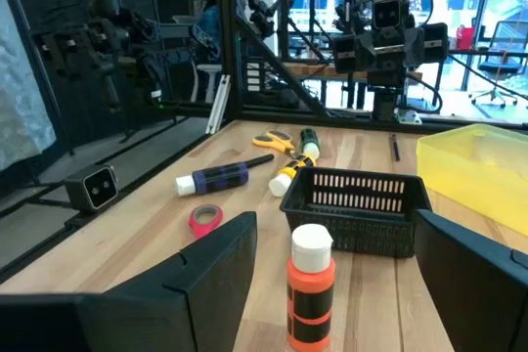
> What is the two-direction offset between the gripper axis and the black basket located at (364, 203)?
Go 5.8 centimetres right and 12.4 centimetres down.
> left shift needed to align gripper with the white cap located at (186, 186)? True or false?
true
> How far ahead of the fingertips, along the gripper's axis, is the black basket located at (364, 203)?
About 27.7 centimetres along the axis.
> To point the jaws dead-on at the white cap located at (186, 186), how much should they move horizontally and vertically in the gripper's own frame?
You'd move 17.8 centimetres left and 10.9 centimetres down.
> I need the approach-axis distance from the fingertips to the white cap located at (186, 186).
Looks like 29.9 centimetres.
